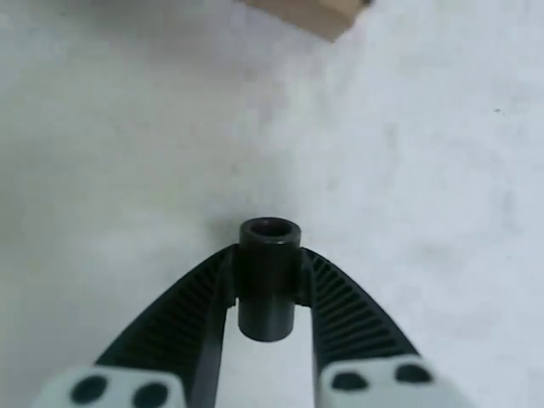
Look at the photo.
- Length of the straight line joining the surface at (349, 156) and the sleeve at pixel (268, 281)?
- That's roughly 4.9 cm.
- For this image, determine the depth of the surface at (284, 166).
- I'd estimate 12.9 cm.
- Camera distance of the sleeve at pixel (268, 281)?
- It's about 11.8 cm away.
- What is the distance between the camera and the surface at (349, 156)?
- 12.7 cm or so.
